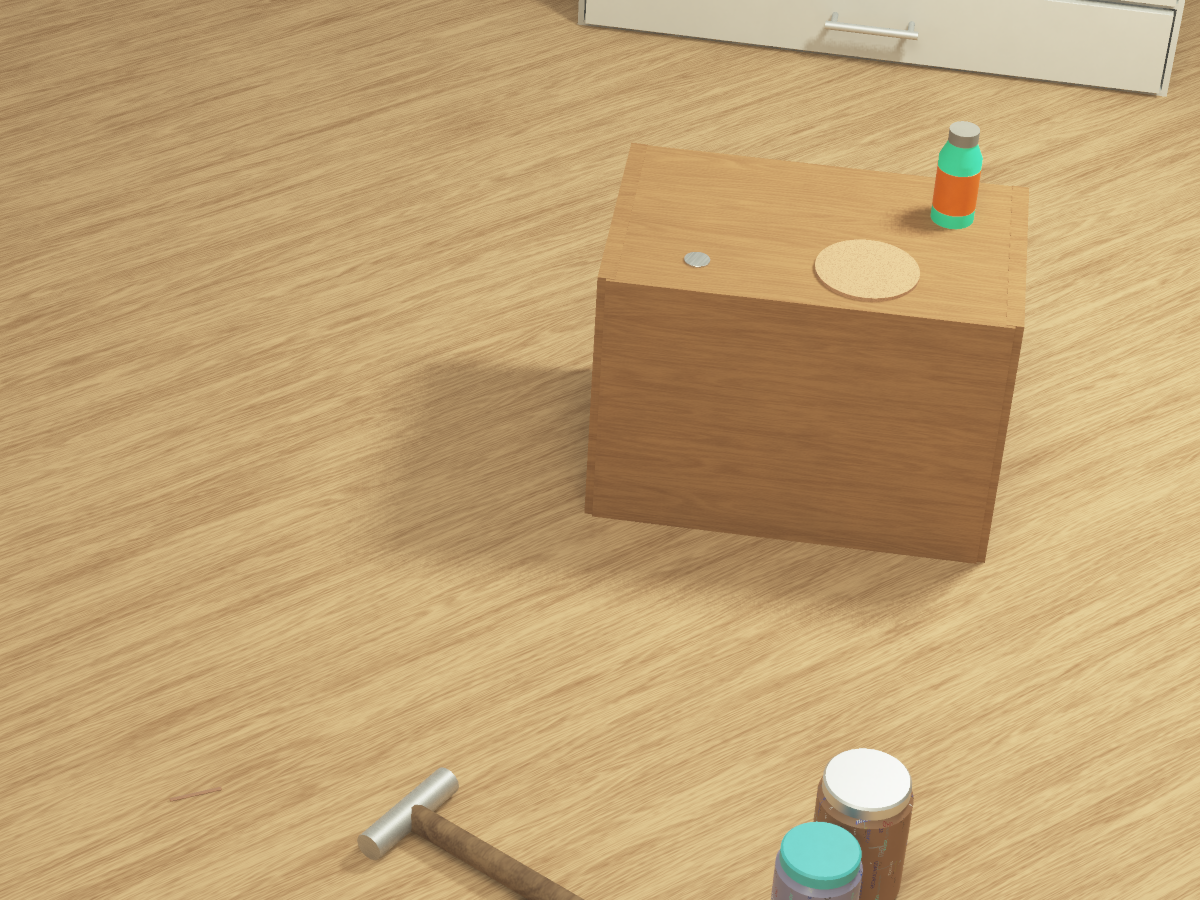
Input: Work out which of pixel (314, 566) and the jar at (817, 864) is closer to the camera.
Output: the jar at (817, 864)
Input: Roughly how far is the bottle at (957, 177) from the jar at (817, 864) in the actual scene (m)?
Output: roughly 0.77 m
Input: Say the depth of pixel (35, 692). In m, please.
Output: roughly 2.66 m
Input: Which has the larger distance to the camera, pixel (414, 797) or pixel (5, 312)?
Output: pixel (5, 312)
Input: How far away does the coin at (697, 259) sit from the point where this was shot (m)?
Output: roughly 2.76 m
